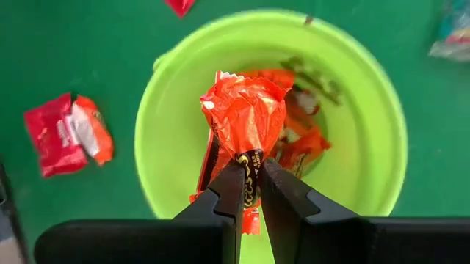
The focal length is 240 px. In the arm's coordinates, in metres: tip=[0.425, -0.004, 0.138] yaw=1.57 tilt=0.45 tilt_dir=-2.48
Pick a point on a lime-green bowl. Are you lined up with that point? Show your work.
Lime-green bowl: pixel (252, 39)
Spot straight below the gripper: (280, 150)
Offset right in the picture ~ -0.010 m
Offset up in the picture ~ 0.074 m
Picture right, in the arm's axes = (cos(yaw), sin(yaw)) = (cos(1.57), sin(1.57)) = (0.001, 1.000)
Picture up, in the arm's axes = (-sin(yaw), cos(yaw)) = (-1.000, 0.001)
Move = offset right * picture right + offset up * picture up = -0.010 * (0.001, 1.000) + 0.074 * (-1.000, 0.001) = (-0.074, -0.010) m
Goal = tip + move = (0.425, -0.004) + (-0.074, -0.010) = (0.351, -0.014) m
Distance to move = sqrt((-0.074)**2 + (-0.010)**2) = 0.075 m
Lined up (within 0.02 m)? 0.075 >= 0.02, so no
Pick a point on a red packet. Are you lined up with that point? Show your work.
Red packet: pixel (48, 119)
Spot straight below the gripper: (280, 150)
Offset right in the picture ~ -0.282 m
Offset up in the picture ~ 0.030 m
Picture right, in the arm's axes = (cos(yaw), sin(yaw)) = (cos(1.57), sin(1.57)) = (0.001, 1.000)
Picture up, in the arm's axes = (-sin(yaw), cos(yaw)) = (-1.000, 0.001)
Move = offset right * picture right + offset up * picture up = -0.282 * (0.001, 1.000) + 0.030 * (-1.000, 0.001) = (-0.030, -0.282) m
Goal = tip + move = (0.425, -0.004) + (-0.030, -0.282) = (0.395, -0.286) m
Distance to move = sqrt((-0.030)**2 + (-0.282)**2) = 0.284 m
Lined up (within 0.02 m)? 0.284 >= 0.02, so no
